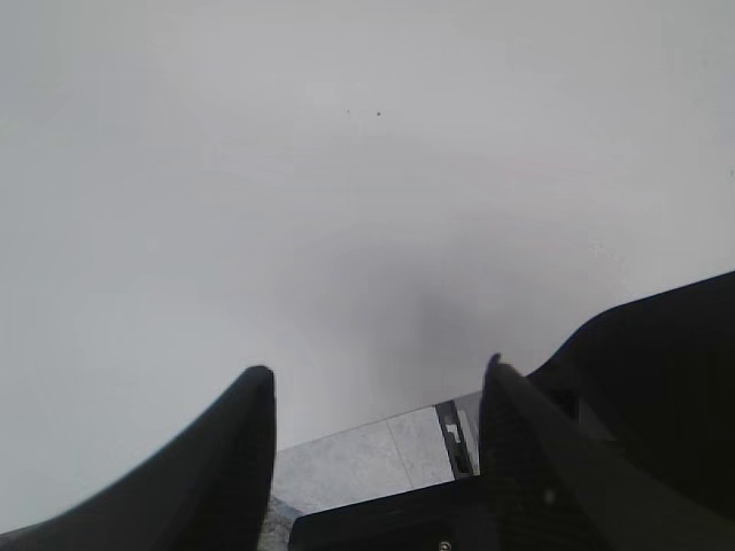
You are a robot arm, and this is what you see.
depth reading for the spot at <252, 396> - 10.2 centimetres
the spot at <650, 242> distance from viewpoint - 28.9 centimetres
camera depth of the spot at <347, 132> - 27.9 centimetres
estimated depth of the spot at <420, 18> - 26.8 centimetres
